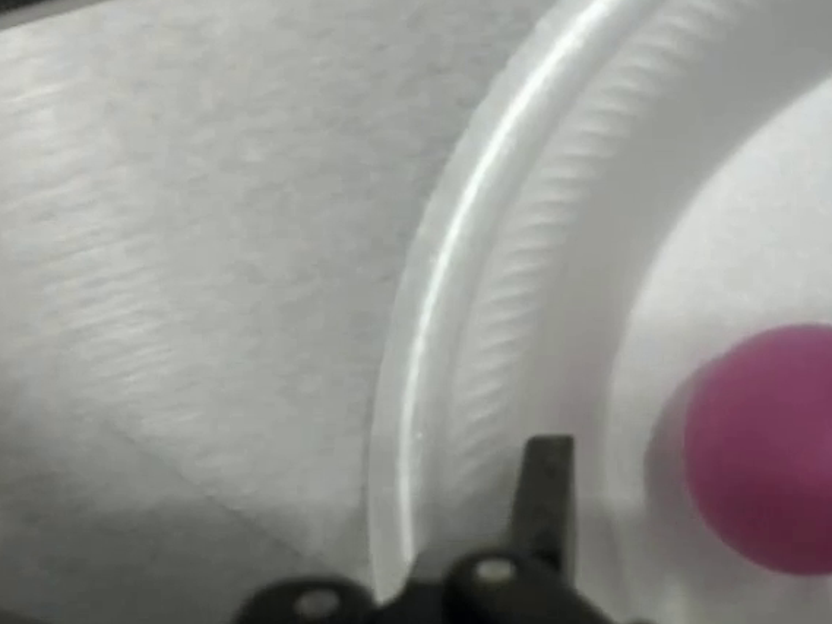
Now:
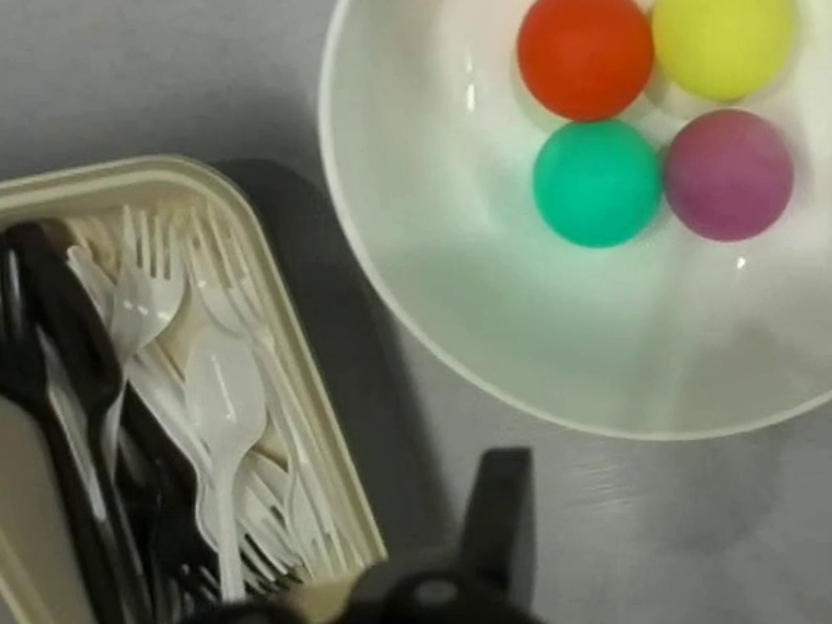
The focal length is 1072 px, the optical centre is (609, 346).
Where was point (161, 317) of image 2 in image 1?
out of view
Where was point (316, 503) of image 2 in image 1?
out of view
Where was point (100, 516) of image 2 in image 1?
out of view
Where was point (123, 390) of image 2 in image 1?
out of view
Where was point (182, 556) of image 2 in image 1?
out of view
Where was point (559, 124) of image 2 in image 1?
out of view
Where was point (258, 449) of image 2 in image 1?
out of view
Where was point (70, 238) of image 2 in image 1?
out of view
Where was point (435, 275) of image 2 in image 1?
out of view
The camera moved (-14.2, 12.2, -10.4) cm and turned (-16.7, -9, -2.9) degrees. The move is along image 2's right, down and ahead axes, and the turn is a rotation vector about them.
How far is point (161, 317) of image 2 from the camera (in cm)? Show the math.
In image 1: out of view, so can't triangulate
Estimated depth: about 38.7 cm
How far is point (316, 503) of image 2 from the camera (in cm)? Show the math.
In image 1: out of view, so can't triangulate
Estimated depth: about 41.6 cm
